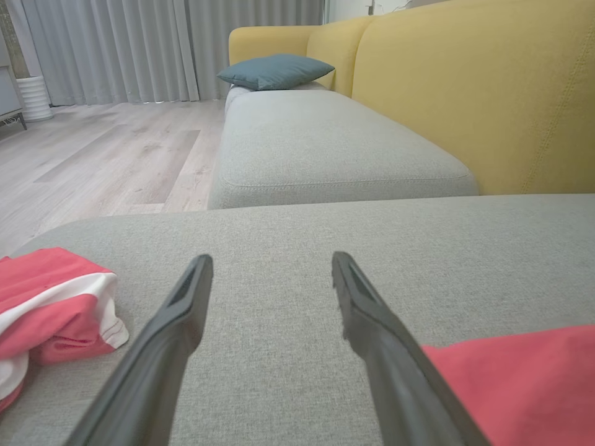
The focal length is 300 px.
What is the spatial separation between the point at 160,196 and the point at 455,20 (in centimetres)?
117.8

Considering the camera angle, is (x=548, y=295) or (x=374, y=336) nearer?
(x=374, y=336)

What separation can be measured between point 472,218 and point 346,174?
26.9cm

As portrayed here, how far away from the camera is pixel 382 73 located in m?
1.195

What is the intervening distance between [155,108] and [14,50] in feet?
4.010

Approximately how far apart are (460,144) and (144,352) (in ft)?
2.788

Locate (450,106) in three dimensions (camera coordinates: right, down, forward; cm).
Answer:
(38.4, -29.2, 80.2)

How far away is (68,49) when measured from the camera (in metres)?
2.979

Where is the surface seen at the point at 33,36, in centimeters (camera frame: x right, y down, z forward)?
(-272.4, -194.3, 285.9)

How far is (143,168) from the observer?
5.148ft

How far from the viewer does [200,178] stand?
1473 mm

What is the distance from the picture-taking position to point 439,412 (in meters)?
0.054

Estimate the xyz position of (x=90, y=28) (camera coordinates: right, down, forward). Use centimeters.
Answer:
(-212.3, -201.5, 293.4)

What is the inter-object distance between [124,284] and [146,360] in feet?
0.804

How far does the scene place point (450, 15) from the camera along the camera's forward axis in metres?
0.844

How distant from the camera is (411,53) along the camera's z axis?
99.5 centimetres

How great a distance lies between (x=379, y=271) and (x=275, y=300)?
10.1cm

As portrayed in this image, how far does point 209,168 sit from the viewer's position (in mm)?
1584

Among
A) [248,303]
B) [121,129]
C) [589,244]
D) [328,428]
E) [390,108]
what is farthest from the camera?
[121,129]

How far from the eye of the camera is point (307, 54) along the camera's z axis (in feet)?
8.370

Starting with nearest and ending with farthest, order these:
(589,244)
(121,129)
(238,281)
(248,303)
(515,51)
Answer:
1. (248,303)
2. (238,281)
3. (589,244)
4. (515,51)
5. (121,129)

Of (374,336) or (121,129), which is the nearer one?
(374,336)

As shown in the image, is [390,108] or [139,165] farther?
[139,165]
